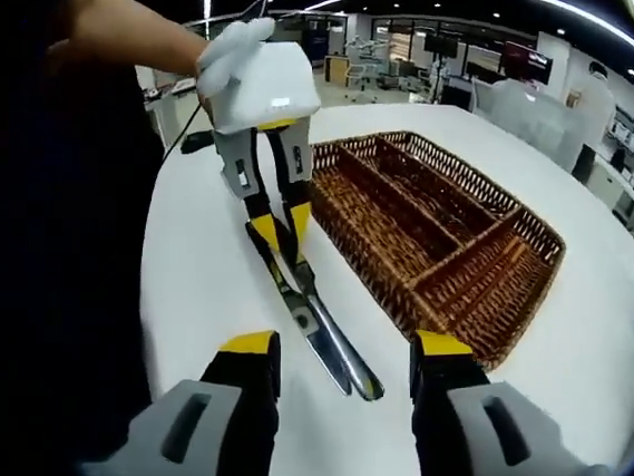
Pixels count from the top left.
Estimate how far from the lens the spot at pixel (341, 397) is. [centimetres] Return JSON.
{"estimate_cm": 16.0}

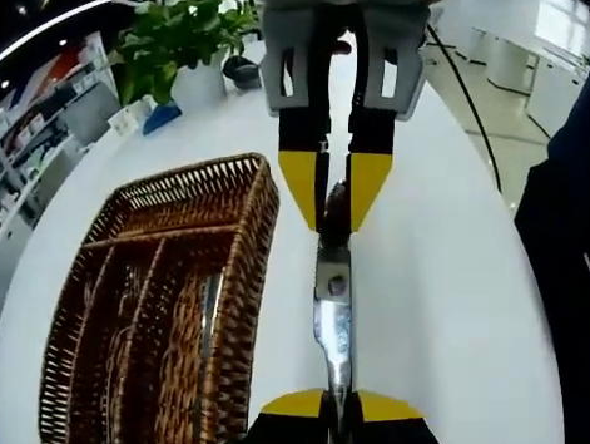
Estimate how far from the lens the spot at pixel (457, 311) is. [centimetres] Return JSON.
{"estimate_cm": 16.1}

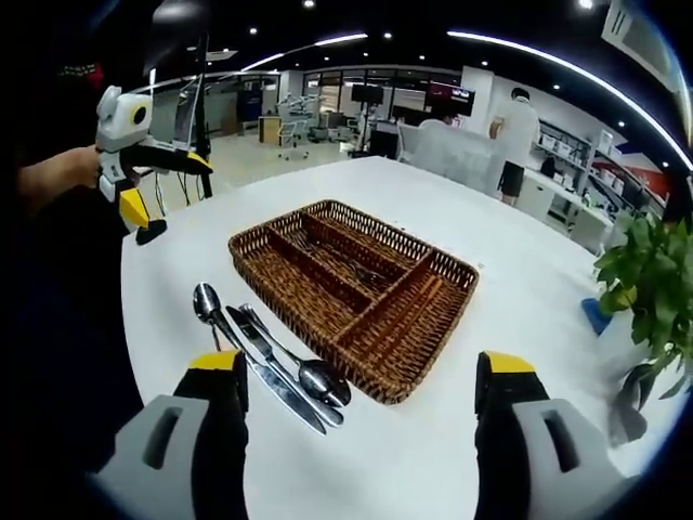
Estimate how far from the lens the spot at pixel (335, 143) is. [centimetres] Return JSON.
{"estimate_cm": 483.0}

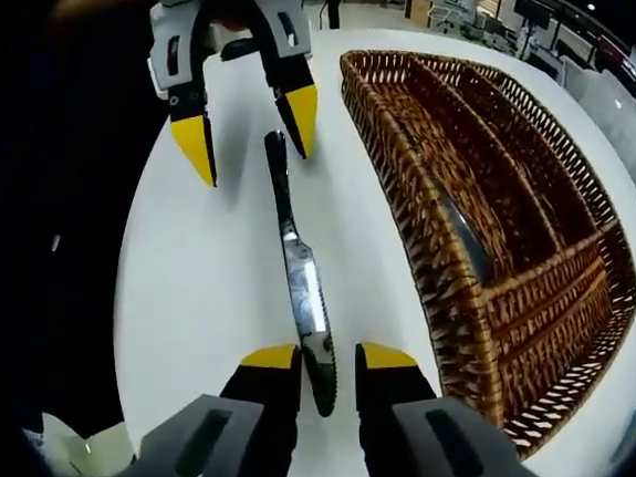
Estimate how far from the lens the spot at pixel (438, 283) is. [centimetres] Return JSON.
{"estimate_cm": 10.8}

